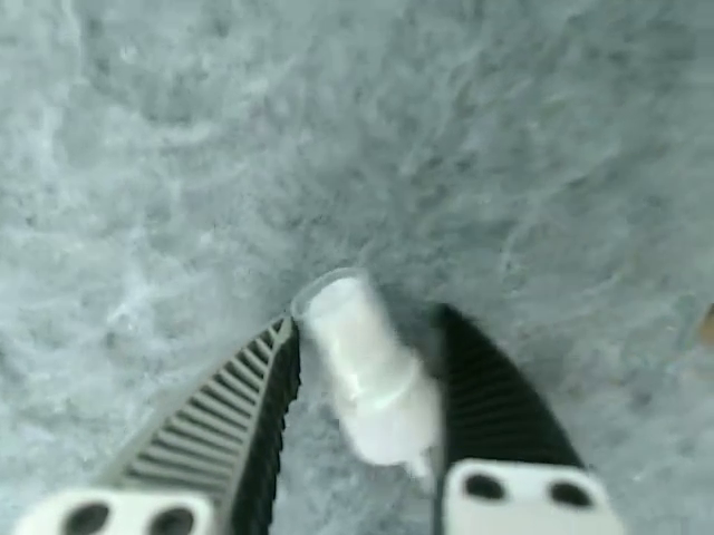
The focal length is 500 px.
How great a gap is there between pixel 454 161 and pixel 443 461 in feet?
0.203

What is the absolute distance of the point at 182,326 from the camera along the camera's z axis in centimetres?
12.0

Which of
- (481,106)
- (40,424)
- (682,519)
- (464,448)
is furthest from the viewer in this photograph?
(682,519)

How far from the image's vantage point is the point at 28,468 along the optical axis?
13.4 cm

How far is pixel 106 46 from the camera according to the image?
97 millimetres

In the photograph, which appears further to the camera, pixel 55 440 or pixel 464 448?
pixel 55 440

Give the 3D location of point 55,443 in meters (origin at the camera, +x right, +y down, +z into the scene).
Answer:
(-0.078, 0.045, 0.131)

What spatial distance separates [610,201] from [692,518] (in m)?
0.115

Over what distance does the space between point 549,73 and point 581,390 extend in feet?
0.269

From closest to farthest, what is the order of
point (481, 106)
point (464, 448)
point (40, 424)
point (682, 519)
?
point (464, 448)
point (481, 106)
point (40, 424)
point (682, 519)

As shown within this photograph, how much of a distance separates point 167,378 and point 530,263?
0.305 feet

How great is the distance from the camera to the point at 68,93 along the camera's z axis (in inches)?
3.92

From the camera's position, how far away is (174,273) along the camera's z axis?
11.5 cm

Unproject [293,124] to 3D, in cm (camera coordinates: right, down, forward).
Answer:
(-1.3, -3.0, 10.4)

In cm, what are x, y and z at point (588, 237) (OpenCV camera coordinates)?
(5.5, -0.7, 11.8)

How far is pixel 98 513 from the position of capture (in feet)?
0.235

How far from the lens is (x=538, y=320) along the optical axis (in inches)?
4.96

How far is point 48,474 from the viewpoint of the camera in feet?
0.441

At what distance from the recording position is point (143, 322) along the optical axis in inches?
4.69

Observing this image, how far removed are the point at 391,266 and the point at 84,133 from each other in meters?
0.071

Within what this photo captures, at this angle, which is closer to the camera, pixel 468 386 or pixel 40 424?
pixel 468 386

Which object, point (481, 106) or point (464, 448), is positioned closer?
point (464, 448)
